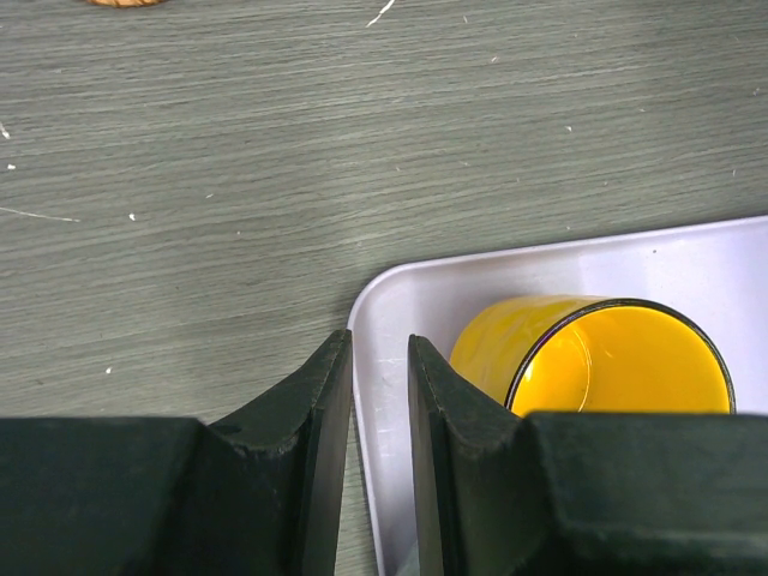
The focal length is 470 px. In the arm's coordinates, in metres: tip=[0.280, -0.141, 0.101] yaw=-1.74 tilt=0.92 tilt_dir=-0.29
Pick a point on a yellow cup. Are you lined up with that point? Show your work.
Yellow cup: at (600, 354)
Where the gripper would land if lowered straight down: (351, 328)
Offset right in the picture ≈ 0.120 m
Offset up in the picture ≈ -0.011 m
Picture right, in the arm's axes = (cos(yaw), sin(yaw)) = (cos(-1.74), sin(-1.74)) = (-0.168, -0.986)
Picture up, in the arm's axes = (-sin(yaw), cos(yaw)) = (0.986, -0.168)
Move = offset right × picture right + offset up × picture up = 0.120 × (-0.168, -0.986) + (-0.011) × (0.986, -0.168) = (-0.031, -0.116) m
New position = tip + move = (0.280, -0.141) + (-0.031, -0.116) = (0.249, -0.257) m
Distance to move = √((-0.031)² + (-0.116)²) = 0.120 m
Lined up (within 0.02 m)? 0.120 ≥ 0.02, so no
